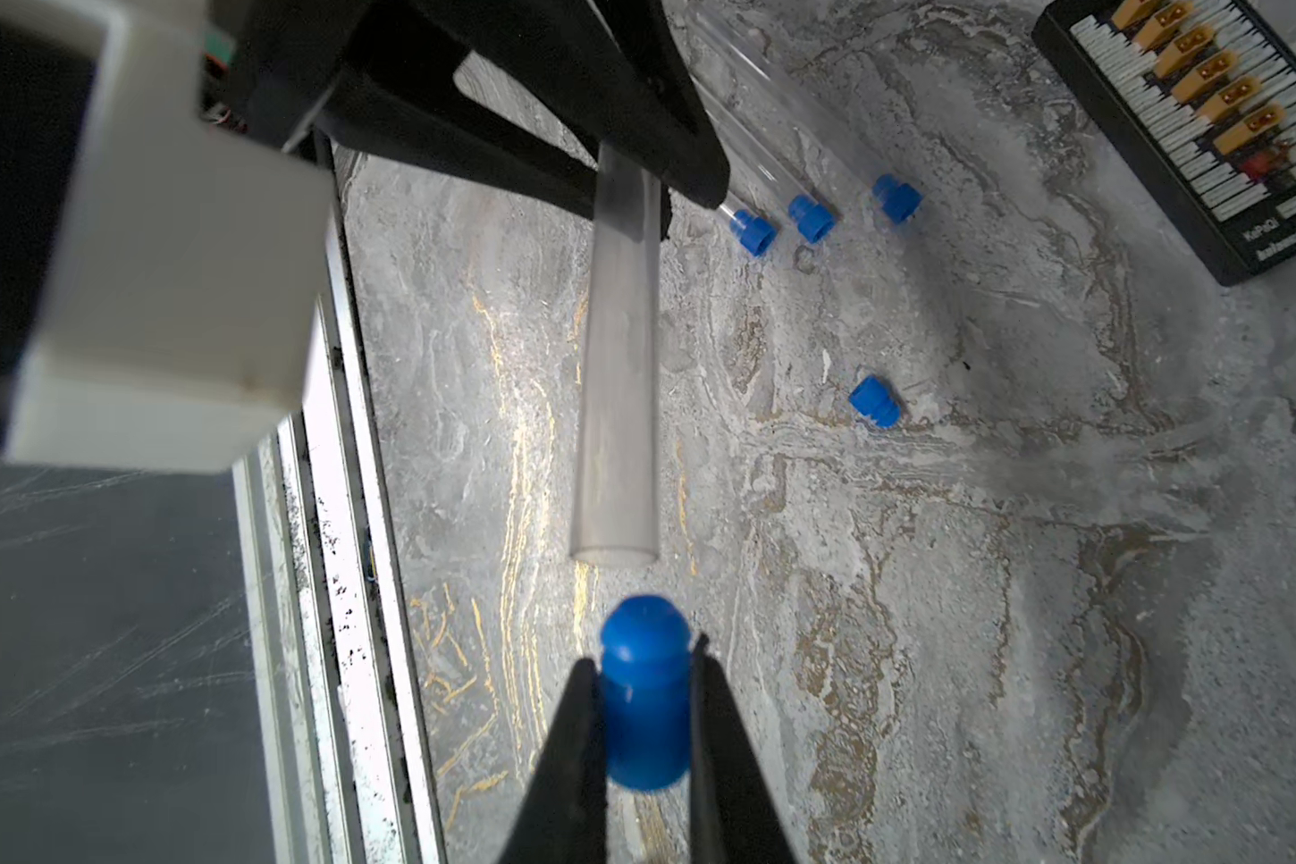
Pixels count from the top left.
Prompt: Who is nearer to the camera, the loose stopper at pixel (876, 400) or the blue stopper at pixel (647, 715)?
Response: The blue stopper

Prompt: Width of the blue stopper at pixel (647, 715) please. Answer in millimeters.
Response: 12 mm

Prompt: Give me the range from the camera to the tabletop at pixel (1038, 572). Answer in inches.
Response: 10.2 in

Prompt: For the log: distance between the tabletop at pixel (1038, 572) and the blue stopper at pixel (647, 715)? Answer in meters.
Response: 0.250 m

